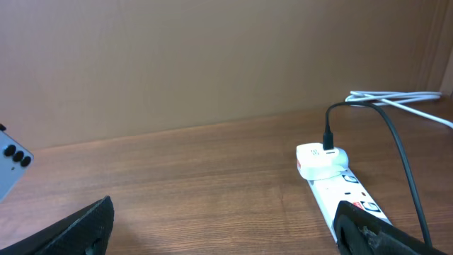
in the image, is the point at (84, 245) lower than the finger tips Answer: Yes.
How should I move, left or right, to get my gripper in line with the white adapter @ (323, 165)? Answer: Right.
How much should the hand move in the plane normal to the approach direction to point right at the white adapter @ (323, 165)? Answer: Right 0.137 m, down 0.111 m.
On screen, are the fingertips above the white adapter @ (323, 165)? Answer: No.
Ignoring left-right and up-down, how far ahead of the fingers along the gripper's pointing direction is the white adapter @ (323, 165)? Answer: About 0.198 m.
